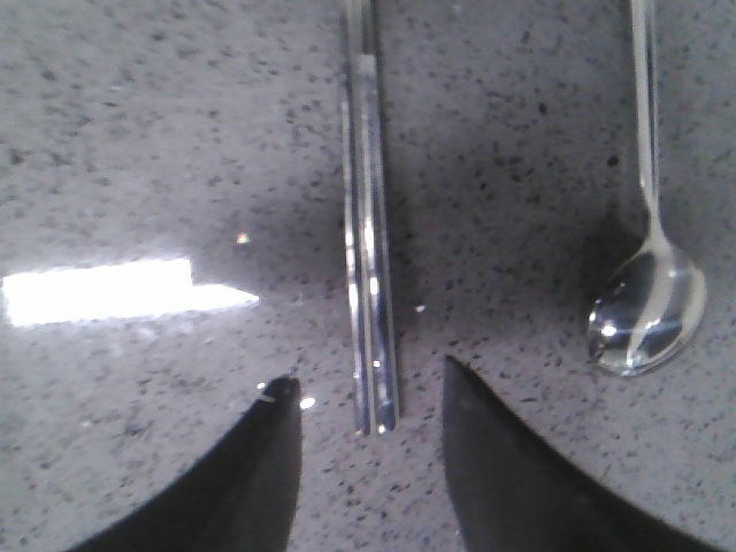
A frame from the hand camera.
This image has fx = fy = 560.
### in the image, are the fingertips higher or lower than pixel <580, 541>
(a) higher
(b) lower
(a)

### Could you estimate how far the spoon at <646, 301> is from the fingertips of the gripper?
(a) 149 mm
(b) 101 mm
(b)

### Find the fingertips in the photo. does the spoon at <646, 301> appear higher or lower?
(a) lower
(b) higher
(b)

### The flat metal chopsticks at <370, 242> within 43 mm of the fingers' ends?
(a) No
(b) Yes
(a)

